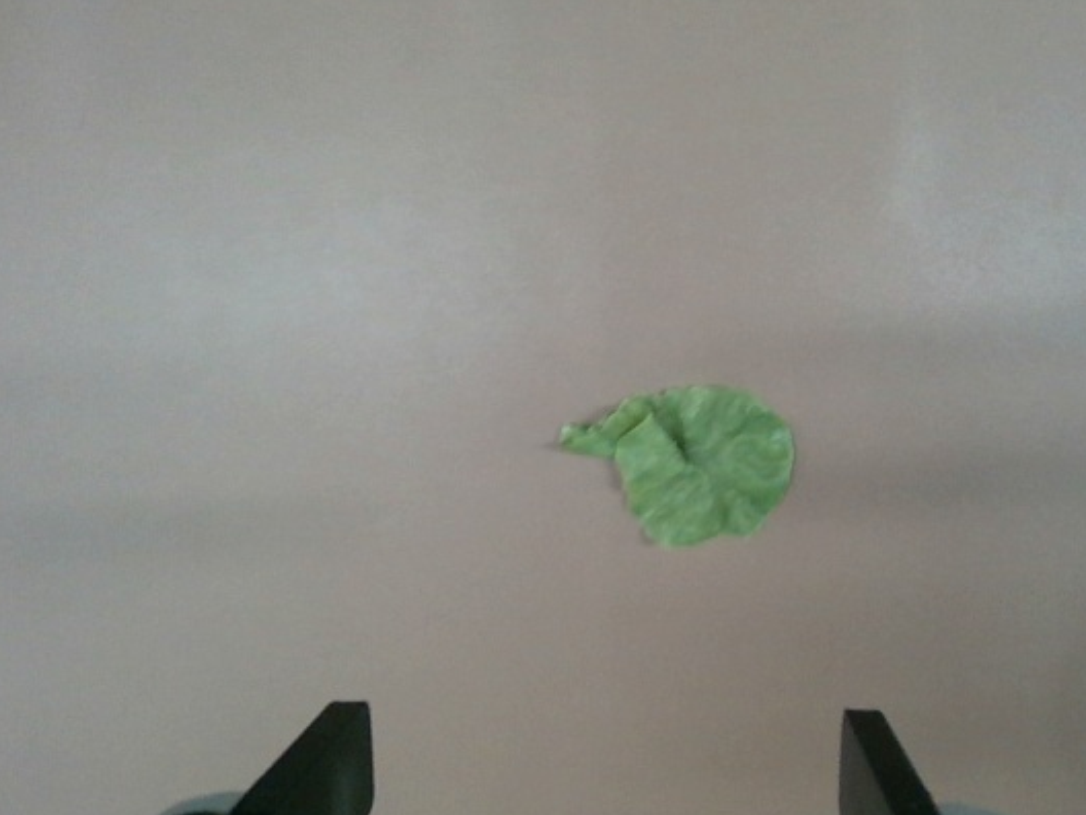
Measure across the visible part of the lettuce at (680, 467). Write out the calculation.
Actual size: about 10.2 cm
Edge pixels: (665, 392), (696, 543)
Apparent size = sqrt((696 - 665)^2 + (543 - 392)^2) = 154 px
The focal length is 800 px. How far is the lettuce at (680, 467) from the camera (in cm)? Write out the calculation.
Distance from the camera = focal length * actual size / apparent size = 800 * 10.2 / 154 = 53.0 cm
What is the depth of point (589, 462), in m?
0.52
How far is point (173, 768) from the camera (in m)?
0.55
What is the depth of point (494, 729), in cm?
55.2
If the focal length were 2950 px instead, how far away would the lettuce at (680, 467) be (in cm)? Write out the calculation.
Distance from the camera = focal length * actual size / apparent size = 2950 * 10.2 / 154 = 195.4 cm
